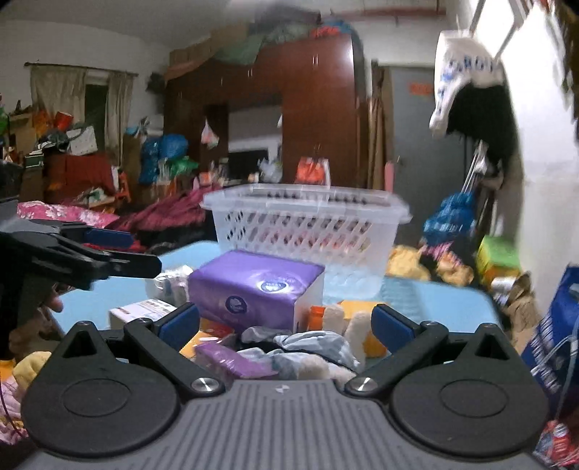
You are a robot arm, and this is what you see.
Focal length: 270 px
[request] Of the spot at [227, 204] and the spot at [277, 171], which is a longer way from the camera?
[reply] the spot at [277, 171]
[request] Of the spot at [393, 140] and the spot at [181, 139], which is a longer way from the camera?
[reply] the spot at [181, 139]
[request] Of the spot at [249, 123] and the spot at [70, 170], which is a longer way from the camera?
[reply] the spot at [249, 123]
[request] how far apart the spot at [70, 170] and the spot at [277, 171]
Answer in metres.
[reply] 2.40 m
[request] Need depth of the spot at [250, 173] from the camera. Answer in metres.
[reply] 3.08 m
